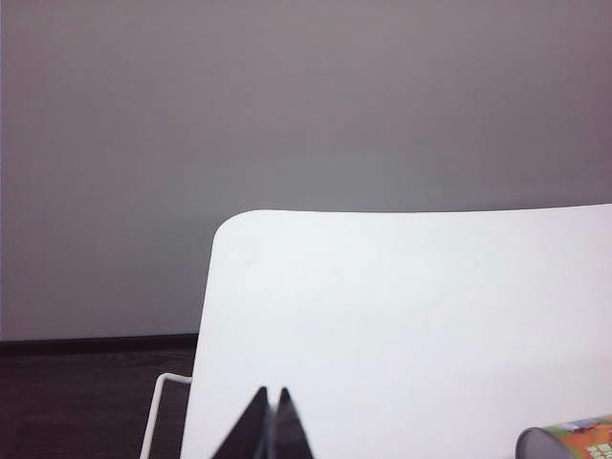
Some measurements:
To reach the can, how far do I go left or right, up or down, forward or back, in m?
Right: 0.157 m; down: 0.136 m; forward: 0.089 m
